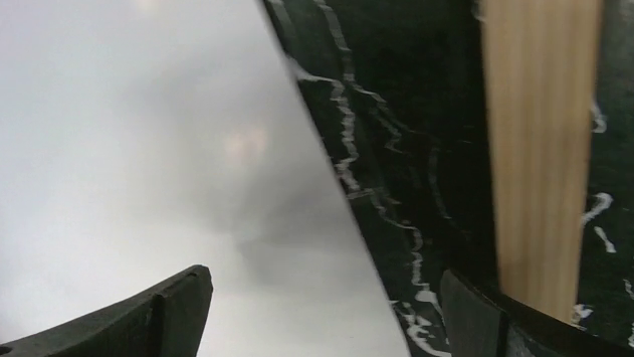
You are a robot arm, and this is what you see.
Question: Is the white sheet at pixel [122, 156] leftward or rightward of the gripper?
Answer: Left.

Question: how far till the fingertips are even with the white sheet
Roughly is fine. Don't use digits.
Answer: Thirty-nine millimetres.

